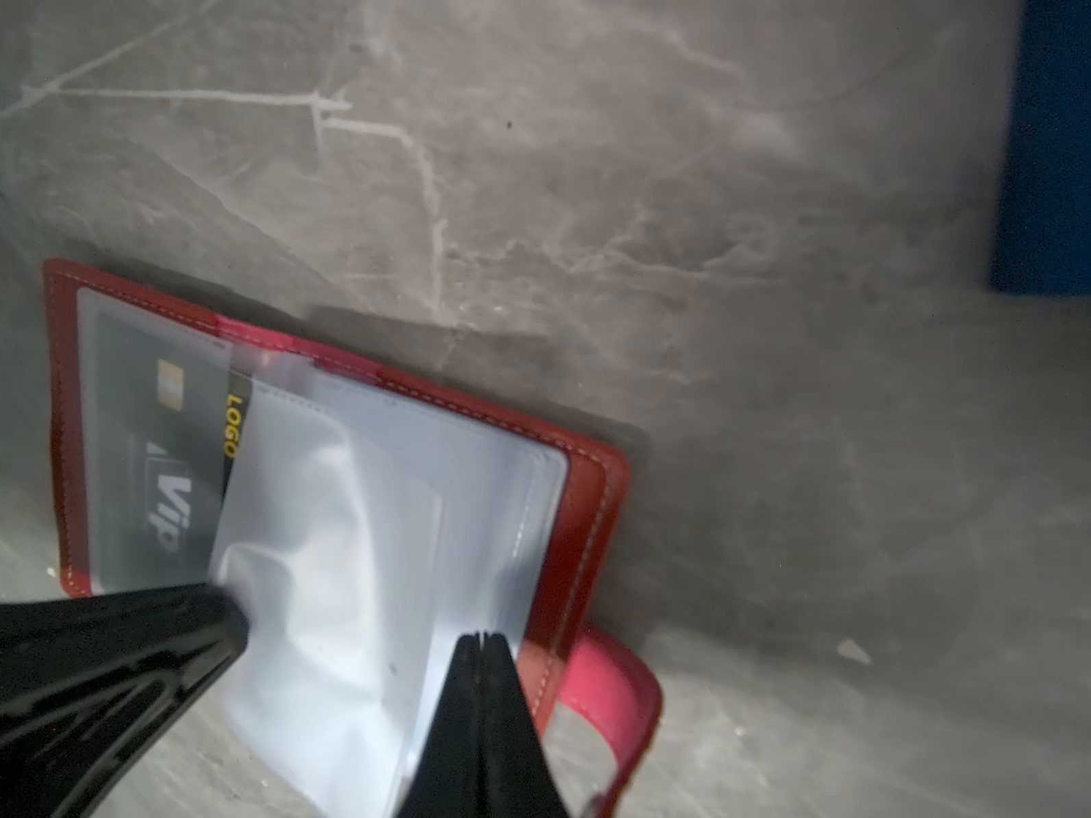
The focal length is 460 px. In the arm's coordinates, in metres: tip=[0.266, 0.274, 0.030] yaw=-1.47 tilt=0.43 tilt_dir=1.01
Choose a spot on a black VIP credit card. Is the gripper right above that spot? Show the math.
Black VIP credit card: pixel (163, 454)
Where the gripper would land: (498, 599)
Offset right in the picture ≈ -0.085 m
Offset up in the picture ≈ 0.030 m
Picture right, in the arm's axes = (cos(yaw), sin(yaw)) = (cos(-1.47), sin(-1.47)) = (0.101, -0.995)
Picture up, in the arm's axes = (-sin(yaw), cos(yaw)) = (0.995, 0.101)
Move = offset right · picture right + offset up · picture up = -0.085 · (0.101, -0.995) + 0.030 · (0.995, 0.101) = (0.021, 0.088) m
Target = tip + move = (0.266, 0.274) + (0.021, 0.088) = (0.287, 0.362) m
Length of the move = √(0.021² + 0.088²) = 0.090 m
Lined up (within 0.02 m)? 0.090 ≥ 0.02, so no
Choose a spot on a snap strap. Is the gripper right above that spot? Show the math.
Snap strap: pixel (616, 680)
Where the gripper would land: (498, 599)
Offset right in the picture ≈ 0.028 m
Offset up in the picture ≈ -0.008 m
Picture right, in the arm's axes = (cos(yaw), sin(yaw)) = (cos(-1.47), sin(-1.47)) = (0.101, -0.995)
Picture up, in the arm's axes = (-sin(yaw), cos(yaw)) = (0.995, 0.101)
Move = offset right · picture right + offset up · picture up = 0.028 · (0.101, -0.995) + (-0.008) · (0.995, 0.101) = (-0.005, -0.029) m
Target = tip + move = (0.266, 0.274) + (-0.005, -0.029) = (0.261, 0.245) m
Length of the move = √((-0.005)² + (-0.029)²) = 0.029 m
Lined up (within 0.02 m)? 0.029 ≥ 0.02, so no
